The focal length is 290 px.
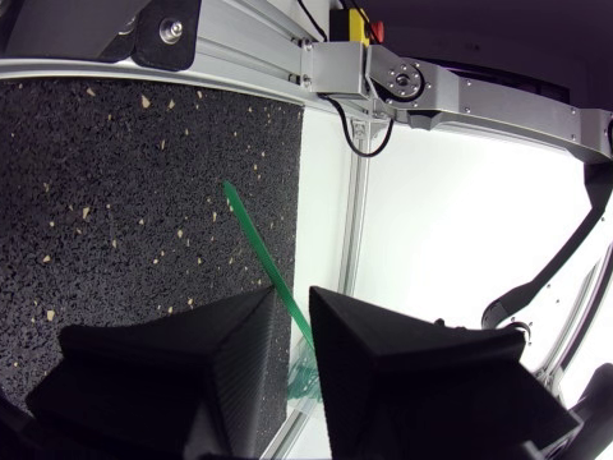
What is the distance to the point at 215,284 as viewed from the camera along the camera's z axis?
23.7 centimetres

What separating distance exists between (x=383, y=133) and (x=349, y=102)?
24.8cm

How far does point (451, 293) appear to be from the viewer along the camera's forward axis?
71.5 cm

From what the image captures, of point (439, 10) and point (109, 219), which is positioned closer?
point (109, 219)

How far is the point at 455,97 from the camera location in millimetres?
235

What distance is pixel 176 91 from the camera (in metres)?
0.155

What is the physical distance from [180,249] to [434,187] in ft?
2.057

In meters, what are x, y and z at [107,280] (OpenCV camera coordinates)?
(-0.112, 0.030, 0.135)

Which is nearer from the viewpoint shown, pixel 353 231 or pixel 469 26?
pixel 353 231

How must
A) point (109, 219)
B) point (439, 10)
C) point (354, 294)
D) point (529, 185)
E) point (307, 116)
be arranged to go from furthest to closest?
1. point (439, 10)
2. point (354, 294)
3. point (529, 185)
4. point (307, 116)
5. point (109, 219)

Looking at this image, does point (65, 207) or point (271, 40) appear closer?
point (65, 207)

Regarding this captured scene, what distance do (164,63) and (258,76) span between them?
9.7cm

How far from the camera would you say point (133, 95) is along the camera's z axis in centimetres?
12.6

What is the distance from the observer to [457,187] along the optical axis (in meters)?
0.635

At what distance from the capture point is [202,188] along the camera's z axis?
0.662 feet

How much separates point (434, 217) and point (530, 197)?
0.883 feet

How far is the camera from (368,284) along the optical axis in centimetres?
80.1

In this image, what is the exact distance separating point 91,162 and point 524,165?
785mm

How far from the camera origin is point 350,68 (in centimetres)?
25.7

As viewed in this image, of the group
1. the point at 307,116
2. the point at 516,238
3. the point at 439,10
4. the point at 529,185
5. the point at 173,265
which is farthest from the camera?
the point at 439,10

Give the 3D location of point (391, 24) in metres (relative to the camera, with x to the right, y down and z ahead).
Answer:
(0.809, -1.876, 2.112)

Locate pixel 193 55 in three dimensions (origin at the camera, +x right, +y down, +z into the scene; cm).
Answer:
(-5.9, -9.1, 12.5)

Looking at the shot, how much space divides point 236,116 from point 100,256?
15.2 centimetres
